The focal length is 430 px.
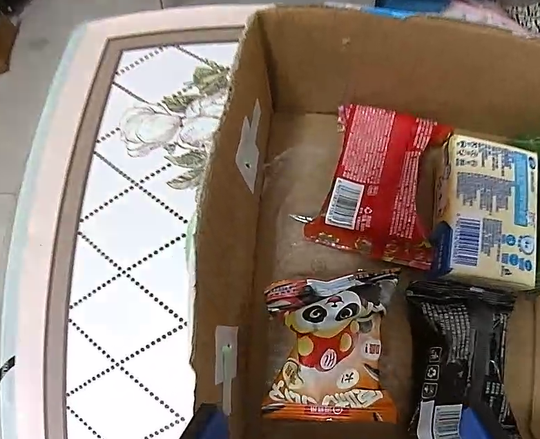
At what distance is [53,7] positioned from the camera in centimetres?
138.3

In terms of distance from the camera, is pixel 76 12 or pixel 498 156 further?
pixel 76 12

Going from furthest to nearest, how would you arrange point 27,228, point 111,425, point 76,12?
1. point 76,12
2. point 27,228
3. point 111,425

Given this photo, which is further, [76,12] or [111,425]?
[76,12]

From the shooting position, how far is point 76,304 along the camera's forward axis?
0.298 meters

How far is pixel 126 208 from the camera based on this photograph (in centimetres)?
31.3

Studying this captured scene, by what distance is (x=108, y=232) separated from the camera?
30.9 centimetres

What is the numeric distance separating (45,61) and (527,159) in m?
1.542

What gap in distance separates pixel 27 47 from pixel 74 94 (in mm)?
1370

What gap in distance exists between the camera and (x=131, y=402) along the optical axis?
0.274m

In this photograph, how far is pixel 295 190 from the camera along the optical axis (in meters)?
0.292

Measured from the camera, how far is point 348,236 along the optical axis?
0.261 metres

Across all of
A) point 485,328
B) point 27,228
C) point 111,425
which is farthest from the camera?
point 27,228

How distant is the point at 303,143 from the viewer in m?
0.301

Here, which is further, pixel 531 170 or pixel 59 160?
pixel 59 160

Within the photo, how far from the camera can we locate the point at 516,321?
0.825 feet

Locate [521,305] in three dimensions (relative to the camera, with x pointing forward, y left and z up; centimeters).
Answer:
(25.4, -17.4, -5.6)

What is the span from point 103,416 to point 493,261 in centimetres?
29.0

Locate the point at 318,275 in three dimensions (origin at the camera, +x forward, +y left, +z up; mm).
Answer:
(275, -32, -36)

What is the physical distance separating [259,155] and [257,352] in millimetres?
129

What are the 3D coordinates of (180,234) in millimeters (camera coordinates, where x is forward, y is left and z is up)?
(302, 65, -9)

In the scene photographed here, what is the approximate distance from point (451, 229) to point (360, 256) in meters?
0.064

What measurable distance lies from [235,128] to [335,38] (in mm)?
80
